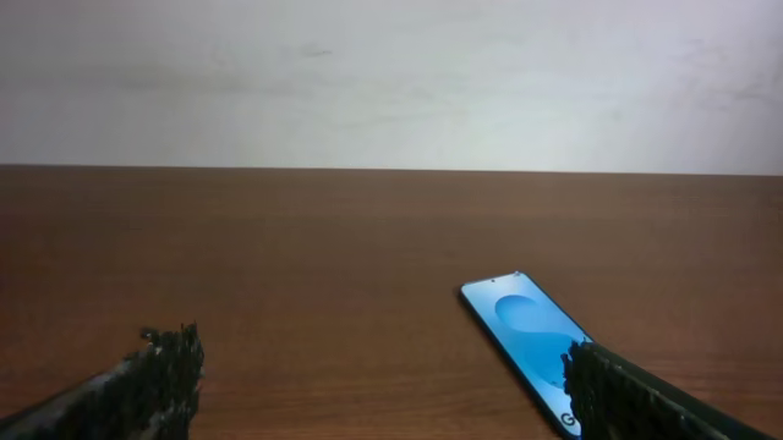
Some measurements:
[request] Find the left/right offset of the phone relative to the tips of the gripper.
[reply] Maybe 4.6 inches to the right.
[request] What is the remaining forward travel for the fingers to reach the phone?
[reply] About 7.3 inches along the axis.
